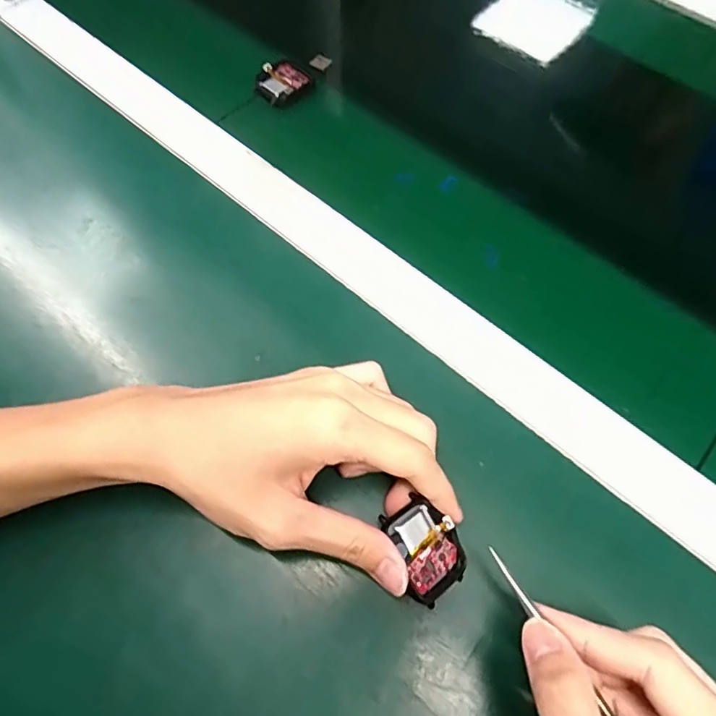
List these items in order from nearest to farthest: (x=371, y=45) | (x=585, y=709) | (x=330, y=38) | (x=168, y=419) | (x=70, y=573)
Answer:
(x=585, y=709), (x=168, y=419), (x=70, y=573), (x=330, y=38), (x=371, y=45)

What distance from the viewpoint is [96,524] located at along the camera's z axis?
0.279 meters

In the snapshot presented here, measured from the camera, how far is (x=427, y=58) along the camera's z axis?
0.949 metres

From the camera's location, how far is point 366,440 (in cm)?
22.9

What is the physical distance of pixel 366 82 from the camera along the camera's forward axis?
987 mm

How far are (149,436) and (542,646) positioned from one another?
19.4 cm

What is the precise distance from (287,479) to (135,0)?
663 mm

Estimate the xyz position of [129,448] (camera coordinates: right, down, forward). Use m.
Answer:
(-0.106, 0.042, 0.240)

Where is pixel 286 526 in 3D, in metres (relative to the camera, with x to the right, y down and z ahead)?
(-0.032, 0.076, 0.231)

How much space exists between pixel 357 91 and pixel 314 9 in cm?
23.0

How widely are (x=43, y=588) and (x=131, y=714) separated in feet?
0.253

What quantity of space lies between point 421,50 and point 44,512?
974 mm

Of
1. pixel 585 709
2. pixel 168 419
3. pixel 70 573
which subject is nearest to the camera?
pixel 585 709

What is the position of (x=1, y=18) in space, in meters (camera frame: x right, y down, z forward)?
(-0.315, -0.301, 0.456)

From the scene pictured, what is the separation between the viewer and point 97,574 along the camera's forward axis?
27.3 cm

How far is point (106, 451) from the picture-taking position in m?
0.238

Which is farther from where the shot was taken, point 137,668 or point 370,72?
point 370,72

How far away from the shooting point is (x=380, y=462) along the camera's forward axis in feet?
0.767

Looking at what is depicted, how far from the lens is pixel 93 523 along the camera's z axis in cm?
27.9

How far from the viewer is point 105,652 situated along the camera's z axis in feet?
0.857

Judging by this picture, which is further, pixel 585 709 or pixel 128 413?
pixel 128 413

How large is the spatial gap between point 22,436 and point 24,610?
0.313 feet

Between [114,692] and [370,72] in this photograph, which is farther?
[370,72]
